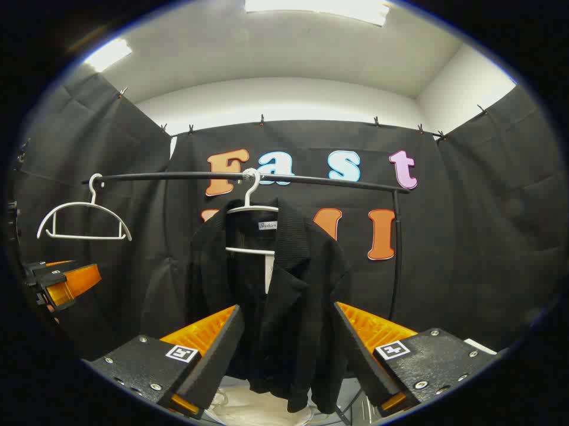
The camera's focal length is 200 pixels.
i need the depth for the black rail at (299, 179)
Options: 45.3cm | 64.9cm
45.3cm
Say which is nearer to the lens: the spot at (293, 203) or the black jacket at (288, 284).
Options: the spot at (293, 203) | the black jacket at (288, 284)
the black jacket at (288, 284)
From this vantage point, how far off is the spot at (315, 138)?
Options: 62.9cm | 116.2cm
116.2cm
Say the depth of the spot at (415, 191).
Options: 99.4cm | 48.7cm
99.4cm
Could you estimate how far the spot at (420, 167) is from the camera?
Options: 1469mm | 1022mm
1022mm
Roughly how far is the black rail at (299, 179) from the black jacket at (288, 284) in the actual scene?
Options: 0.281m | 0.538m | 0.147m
0.281m
